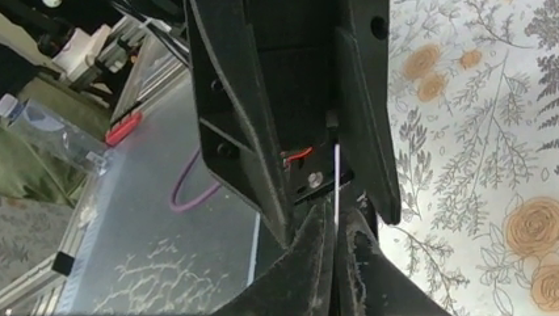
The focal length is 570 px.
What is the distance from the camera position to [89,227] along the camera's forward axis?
85.7cm

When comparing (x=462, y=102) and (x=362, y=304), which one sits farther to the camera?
(x=462, y=102)

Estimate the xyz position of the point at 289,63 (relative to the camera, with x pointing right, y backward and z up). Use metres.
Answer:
(0.005, -0.252, 0.042)

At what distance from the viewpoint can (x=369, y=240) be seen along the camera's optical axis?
11.3 cm

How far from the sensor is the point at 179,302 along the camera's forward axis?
561mm

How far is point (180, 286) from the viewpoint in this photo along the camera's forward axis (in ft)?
1.89

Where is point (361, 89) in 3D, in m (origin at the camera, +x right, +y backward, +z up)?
(0.032, -0.219, 0.027)

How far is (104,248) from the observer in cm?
77.5

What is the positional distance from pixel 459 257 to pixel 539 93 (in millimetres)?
128

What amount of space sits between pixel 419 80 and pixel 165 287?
1.074 feet

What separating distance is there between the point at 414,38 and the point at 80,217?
2.020ft

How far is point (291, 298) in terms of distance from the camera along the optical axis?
8.4cm

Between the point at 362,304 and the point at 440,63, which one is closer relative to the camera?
the point at 362,304

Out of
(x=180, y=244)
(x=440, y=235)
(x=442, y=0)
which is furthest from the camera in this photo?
(x=180, y=244)

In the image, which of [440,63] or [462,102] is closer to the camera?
[462,102]

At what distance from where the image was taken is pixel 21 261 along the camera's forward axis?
2.13 meters

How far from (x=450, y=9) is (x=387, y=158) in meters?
0.35

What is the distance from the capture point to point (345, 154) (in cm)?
24.5

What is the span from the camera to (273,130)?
0.21m

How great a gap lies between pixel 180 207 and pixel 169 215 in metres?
0.02

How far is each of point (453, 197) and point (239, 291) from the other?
21.3 cm

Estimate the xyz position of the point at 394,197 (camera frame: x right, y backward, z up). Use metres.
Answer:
(0.043, -0.206, -0.014)

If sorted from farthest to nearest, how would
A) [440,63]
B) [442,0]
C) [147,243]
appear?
[147,243]
[442,0]
[440,63]
